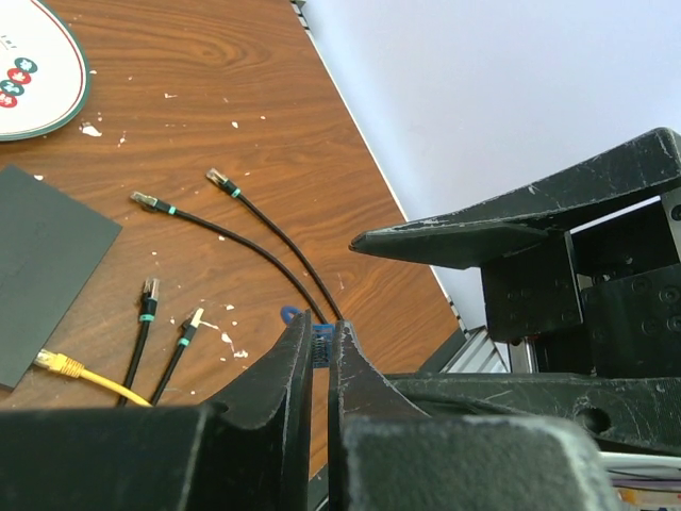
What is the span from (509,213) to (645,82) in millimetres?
555

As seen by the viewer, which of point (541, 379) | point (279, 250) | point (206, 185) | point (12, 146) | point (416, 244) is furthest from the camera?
point (279, 250)

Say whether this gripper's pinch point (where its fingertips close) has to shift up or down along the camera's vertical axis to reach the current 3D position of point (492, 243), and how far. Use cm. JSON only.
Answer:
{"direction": "up", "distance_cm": 3.1}

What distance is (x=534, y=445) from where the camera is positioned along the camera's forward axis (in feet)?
0.105

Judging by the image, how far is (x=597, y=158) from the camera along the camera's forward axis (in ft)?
0.510

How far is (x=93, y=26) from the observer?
47.4cm

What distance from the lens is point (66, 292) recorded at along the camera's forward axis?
13.35 inches

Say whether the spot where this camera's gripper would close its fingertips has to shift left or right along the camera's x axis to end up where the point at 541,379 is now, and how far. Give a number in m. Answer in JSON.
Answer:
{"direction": "right", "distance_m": 0.074}

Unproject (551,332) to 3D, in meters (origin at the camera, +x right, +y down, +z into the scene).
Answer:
(0.088, 0.032, 0.177)

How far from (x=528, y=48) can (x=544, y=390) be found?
25.09 inches

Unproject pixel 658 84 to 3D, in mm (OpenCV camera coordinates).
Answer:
(409, -229, 540)

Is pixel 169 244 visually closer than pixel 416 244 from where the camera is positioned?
No

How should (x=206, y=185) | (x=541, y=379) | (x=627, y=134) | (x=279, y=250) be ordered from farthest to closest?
(x=627, y=134) > (x=279, y=250) > (x=206, y=185) > (x=541, y=379)

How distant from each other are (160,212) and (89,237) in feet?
0.296

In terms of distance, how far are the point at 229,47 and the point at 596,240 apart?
0.607m

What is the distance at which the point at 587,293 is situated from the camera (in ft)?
0.537

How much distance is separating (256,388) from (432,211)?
741 mm

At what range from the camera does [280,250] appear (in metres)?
0.538

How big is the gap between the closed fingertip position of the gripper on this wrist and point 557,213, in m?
0.098

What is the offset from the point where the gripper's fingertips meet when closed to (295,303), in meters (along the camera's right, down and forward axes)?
(-0.057, 0.032, 0.375)

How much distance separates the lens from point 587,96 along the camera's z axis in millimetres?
591

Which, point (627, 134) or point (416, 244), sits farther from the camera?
point (627, 134)

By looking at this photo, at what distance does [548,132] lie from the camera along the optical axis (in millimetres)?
635

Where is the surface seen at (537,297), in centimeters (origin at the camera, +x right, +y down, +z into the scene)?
(8.4, 1.7, 18.2)

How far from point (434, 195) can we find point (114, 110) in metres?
0.535

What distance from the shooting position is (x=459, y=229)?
0.166 m

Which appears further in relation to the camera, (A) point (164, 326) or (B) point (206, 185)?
(B) point (206, 185)
